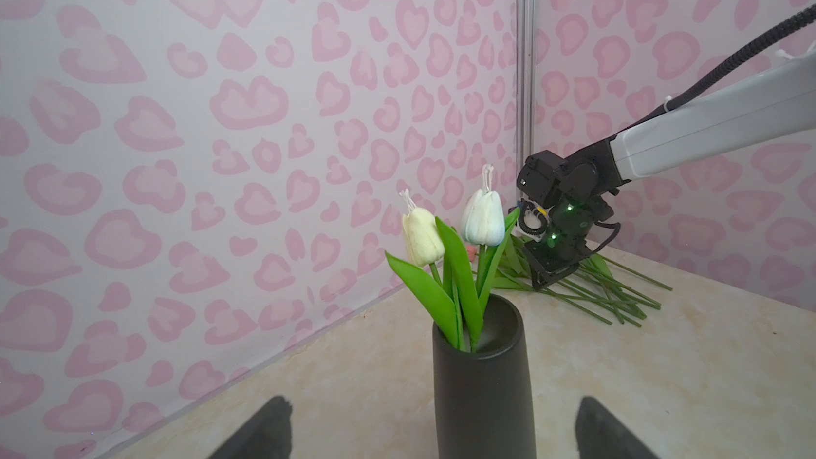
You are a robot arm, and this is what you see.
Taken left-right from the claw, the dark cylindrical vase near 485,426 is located 4.5cm right.
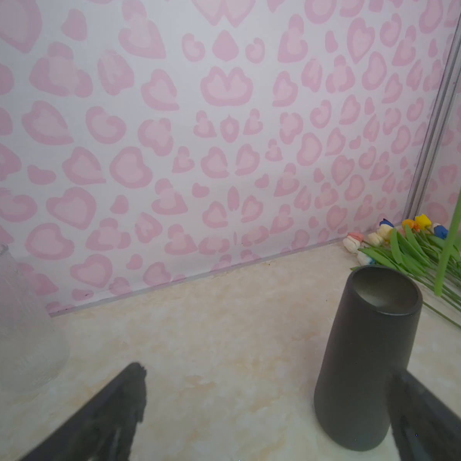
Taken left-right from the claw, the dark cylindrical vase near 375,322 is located 10.7cm right.
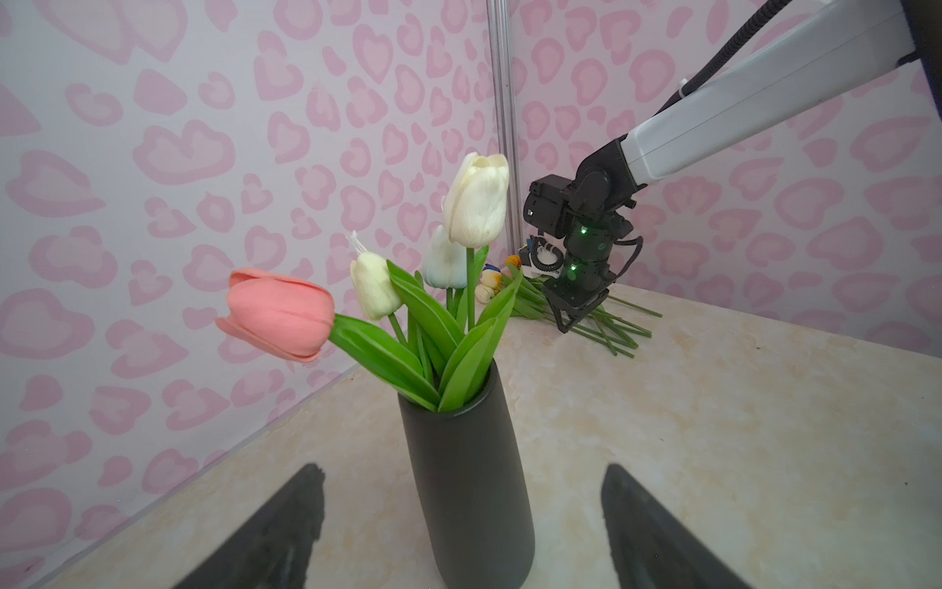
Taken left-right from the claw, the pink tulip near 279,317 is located 7.2cm left.
